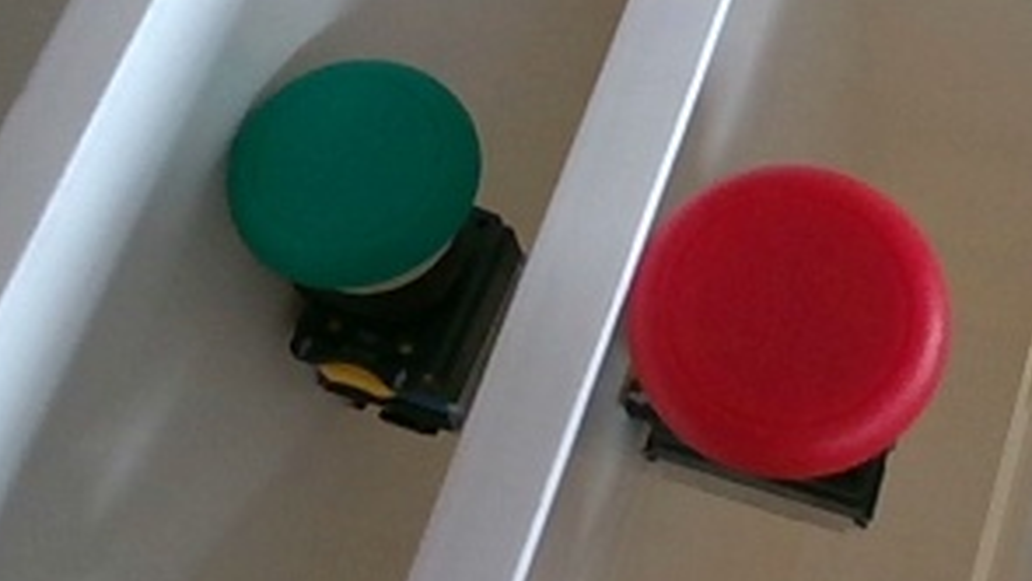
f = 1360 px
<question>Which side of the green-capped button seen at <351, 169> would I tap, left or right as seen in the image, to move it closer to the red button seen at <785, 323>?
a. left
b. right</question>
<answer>a.</answer>
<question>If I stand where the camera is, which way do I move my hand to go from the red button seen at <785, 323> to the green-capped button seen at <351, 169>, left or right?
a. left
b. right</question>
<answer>a.</answer>
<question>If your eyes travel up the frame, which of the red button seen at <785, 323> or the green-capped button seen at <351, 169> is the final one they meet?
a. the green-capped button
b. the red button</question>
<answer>a.</answer>
